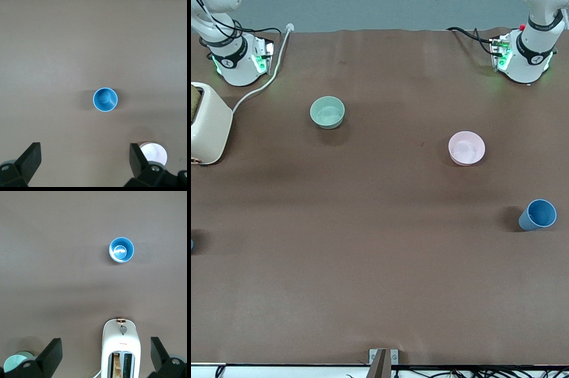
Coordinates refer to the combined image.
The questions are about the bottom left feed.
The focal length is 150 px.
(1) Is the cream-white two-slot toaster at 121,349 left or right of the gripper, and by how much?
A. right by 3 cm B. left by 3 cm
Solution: A.
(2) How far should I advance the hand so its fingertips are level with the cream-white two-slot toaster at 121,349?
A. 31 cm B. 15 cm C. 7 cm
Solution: A.
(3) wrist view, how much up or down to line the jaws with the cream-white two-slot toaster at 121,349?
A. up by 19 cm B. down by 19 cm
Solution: B.
